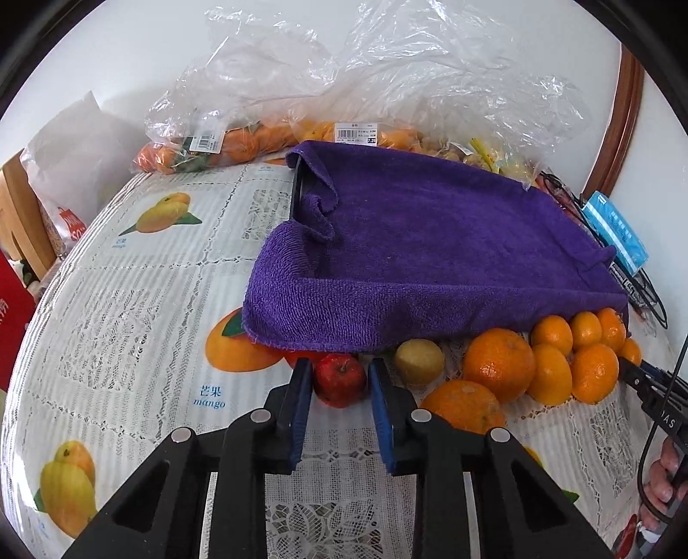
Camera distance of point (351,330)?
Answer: 11.8 cm
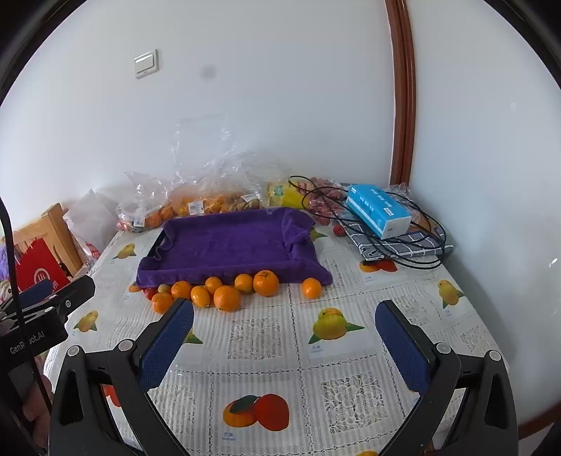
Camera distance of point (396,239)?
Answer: 44.1 cm
